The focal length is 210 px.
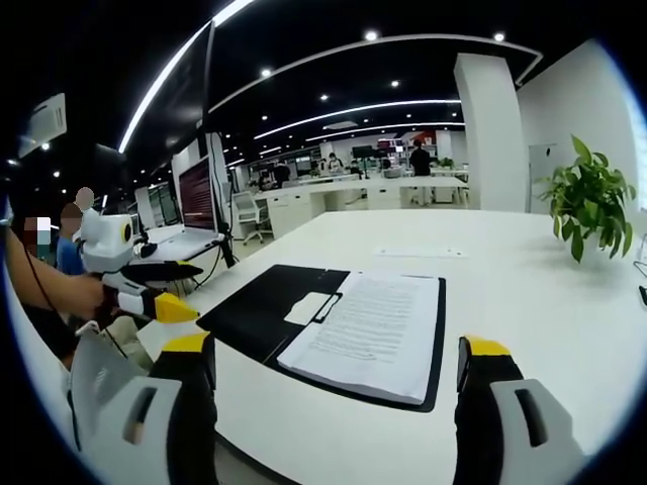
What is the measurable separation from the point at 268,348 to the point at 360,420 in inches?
7.78

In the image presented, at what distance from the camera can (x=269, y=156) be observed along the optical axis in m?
5.594

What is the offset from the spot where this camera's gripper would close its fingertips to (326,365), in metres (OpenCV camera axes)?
(-0.012, 0.102, 0.140)

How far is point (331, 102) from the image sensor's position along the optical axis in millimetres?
4214

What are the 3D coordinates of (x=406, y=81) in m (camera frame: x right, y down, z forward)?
(1.549, -3.442, 3.208)

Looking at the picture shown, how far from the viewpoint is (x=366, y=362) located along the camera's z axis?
0.261 meters

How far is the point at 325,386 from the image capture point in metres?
0.241

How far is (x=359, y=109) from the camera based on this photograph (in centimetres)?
440.7

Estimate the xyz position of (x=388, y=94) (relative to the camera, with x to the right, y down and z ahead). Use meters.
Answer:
(1.307, -3.531, 3.858)

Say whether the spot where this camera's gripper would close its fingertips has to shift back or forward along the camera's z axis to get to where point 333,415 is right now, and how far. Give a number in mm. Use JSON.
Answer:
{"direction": "forward", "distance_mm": 72}

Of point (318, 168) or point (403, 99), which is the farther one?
point (318, 168)

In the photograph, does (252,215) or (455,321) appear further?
(252,215)

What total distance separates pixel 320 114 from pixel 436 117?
350.2 centimetres

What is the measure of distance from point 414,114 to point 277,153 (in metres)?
4.285

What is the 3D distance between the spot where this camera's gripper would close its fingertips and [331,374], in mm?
164

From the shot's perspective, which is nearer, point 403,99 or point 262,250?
point 262,250

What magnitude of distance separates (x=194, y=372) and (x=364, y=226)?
85.5 centimetres

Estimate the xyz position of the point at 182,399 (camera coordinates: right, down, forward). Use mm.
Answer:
(-72, 73, 64)

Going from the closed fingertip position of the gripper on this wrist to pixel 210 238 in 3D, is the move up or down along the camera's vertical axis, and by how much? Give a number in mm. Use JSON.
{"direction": "up", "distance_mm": 88}

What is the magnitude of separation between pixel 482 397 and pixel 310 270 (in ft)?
1.755

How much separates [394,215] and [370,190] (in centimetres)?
150.8

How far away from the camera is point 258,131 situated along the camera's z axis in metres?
5.090

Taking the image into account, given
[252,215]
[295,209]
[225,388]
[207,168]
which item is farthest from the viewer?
[252,215]

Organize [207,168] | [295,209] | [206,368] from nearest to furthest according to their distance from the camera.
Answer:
[206,368]
[207,168]
[295,209]

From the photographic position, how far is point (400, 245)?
2.153 feet

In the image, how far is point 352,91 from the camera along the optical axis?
12.340 feet

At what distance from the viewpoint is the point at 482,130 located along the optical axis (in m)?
1.813
